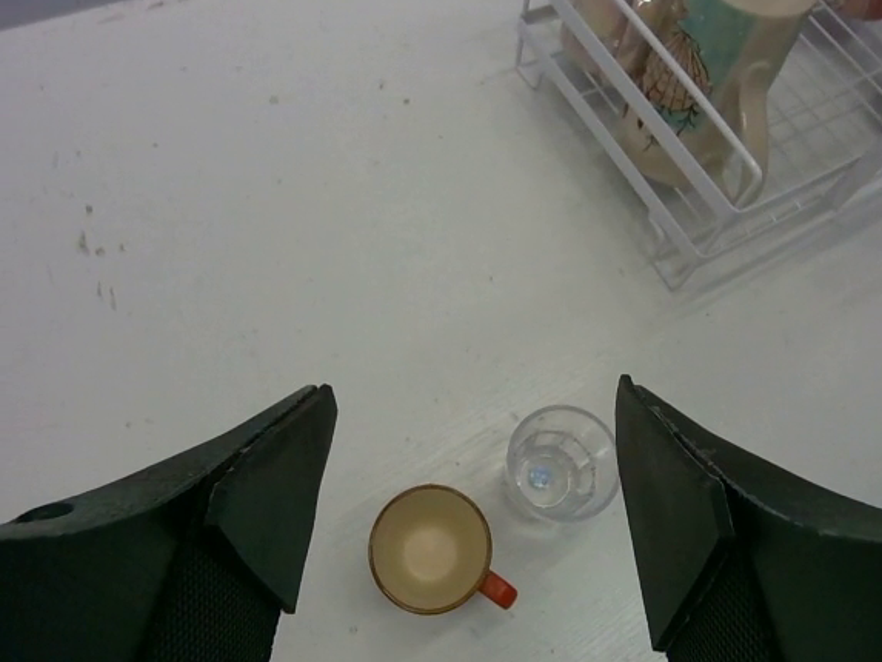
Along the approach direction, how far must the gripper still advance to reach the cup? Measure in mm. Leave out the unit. 43
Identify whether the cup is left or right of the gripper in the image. left
